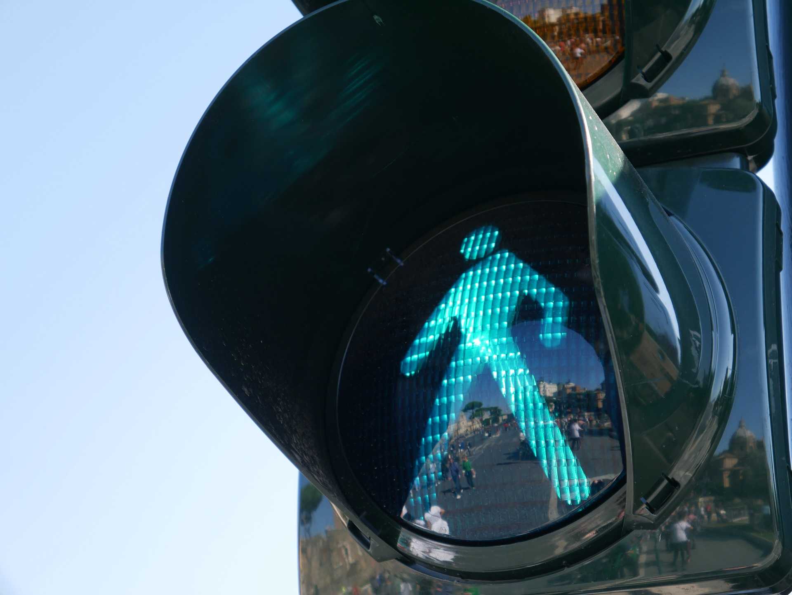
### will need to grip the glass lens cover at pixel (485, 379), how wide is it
Something like 19.8 cm.

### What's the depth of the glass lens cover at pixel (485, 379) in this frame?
Depth: 89.6 cm.

